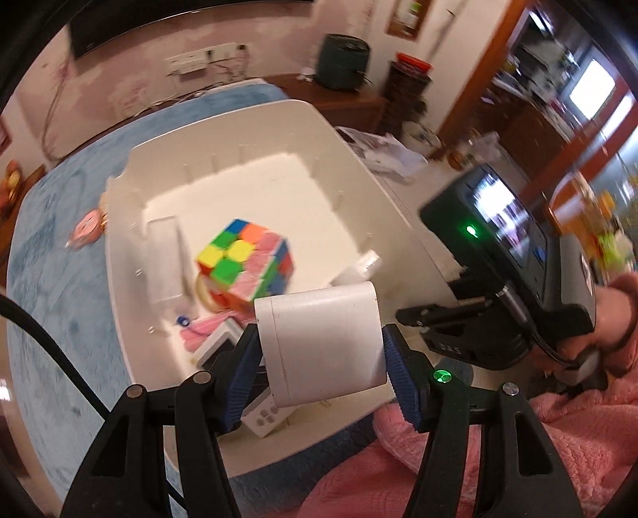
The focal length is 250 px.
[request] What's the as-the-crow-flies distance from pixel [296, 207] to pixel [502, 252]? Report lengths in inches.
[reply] 9.1 inches
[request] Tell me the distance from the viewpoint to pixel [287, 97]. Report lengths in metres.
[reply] 0.394 metres
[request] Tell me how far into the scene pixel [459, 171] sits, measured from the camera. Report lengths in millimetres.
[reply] 1490 millimetres
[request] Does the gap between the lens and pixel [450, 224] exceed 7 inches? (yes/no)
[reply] no
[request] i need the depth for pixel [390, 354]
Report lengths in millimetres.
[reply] 98 millimetres
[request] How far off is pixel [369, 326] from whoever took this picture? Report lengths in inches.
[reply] 4.2 inches
